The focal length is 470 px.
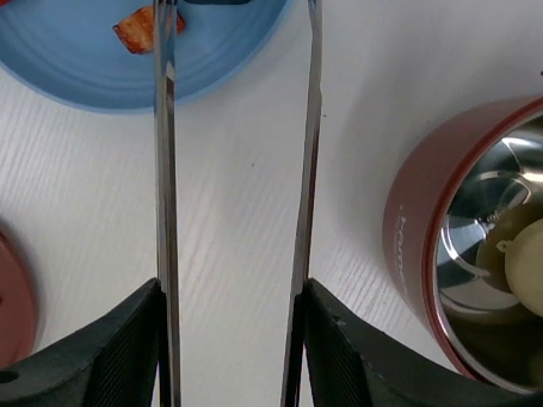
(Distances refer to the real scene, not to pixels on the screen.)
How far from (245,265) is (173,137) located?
89mm

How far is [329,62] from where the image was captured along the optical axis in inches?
10.80

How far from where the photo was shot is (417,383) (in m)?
0.07

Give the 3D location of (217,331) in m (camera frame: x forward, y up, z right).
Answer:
(0.295, -0.082, -0.035)

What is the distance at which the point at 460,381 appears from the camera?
2.95 inches

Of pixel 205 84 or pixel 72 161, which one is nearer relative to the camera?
pixel 205 84

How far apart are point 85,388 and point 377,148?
240mm

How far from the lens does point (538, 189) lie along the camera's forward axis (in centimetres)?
28.2

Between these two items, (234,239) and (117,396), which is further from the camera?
(234,239)

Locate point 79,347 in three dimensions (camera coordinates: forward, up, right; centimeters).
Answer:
(8.5, -2.7, -3.6)

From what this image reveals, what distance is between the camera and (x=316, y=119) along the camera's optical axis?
27.9 cm

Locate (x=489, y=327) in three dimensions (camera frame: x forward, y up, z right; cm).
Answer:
(28.6, -7.5, 13.1)

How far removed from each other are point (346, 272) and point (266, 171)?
80 mm

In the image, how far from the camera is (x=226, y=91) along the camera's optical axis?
27.5 cm

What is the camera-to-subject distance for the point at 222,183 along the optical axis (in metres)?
0.28

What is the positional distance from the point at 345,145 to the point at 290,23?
0.251 ft

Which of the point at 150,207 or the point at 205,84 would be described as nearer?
the point at 205,84

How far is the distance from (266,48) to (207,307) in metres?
0.16

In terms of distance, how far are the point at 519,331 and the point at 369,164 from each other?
131mm

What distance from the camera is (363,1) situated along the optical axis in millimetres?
270

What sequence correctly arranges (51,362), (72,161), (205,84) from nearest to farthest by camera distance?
(51,362), (205,84), (72,161)

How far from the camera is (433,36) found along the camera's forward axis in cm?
27.4

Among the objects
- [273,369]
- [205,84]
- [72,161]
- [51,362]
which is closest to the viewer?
[51,362]
